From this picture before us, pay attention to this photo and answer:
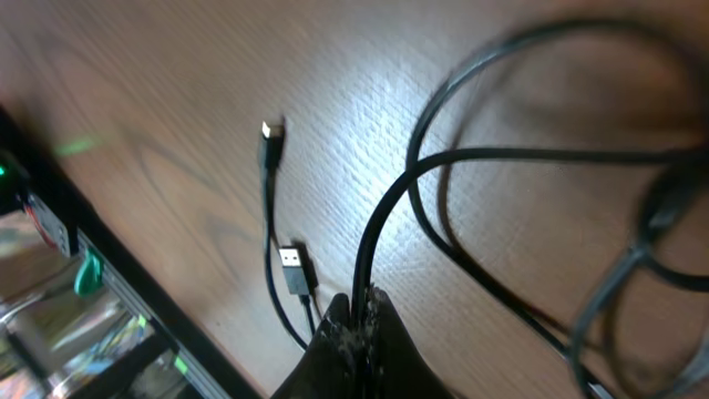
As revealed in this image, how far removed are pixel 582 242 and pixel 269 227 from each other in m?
0.169

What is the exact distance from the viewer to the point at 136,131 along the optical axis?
0.269m

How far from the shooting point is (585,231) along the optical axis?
0.427 feet

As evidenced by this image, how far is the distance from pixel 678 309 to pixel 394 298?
4.63 inches

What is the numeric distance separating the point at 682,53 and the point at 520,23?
4.3cm

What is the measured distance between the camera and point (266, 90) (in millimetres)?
183

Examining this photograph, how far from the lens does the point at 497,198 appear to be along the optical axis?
0.467ft

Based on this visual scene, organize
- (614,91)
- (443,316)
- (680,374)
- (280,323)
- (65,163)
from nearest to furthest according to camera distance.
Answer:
(614,91) → (680,374) → (443,316) → (280,323) → (65,163)

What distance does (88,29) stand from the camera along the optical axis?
0.809 ft

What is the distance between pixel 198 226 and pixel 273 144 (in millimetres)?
127

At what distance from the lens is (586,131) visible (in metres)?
0.117

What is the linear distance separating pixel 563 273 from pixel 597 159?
0.158ft

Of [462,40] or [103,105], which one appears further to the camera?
[103,105]

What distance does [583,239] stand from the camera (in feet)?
0.432

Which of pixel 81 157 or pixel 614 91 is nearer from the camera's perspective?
pixel 614 91

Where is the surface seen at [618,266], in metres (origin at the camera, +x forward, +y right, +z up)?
(0.129, 0.097, -0.025)

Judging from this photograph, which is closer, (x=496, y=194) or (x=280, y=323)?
(x=496, y=194)

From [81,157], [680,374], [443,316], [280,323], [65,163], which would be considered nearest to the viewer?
[680,374]

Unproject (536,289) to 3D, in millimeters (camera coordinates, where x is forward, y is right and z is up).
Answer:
(150, 78, -39)

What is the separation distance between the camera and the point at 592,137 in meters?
0.117

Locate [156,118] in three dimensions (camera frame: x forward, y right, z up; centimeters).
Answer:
(24.8, -13.5, 5.5)

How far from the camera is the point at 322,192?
0.192 m

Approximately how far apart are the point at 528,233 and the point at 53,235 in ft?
1.573
